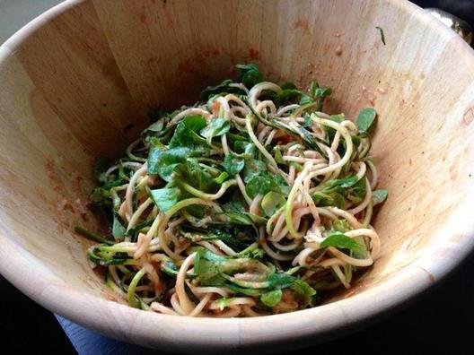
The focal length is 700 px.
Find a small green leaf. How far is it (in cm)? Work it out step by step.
Location: (340, 242)
Endpoints: (323, 240), (360, 246)
Size in pixels = sqrt((360 - 323)^2 + (246 - 240)^2) = 37 px
Actual size ≈ 2.1 cm
Distance = focal length * actual size / size in pixels = 700 * 2.1 / 37 = 39.7 cm
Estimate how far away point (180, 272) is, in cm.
40.0
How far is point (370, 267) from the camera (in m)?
0.41
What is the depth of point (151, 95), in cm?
50.9
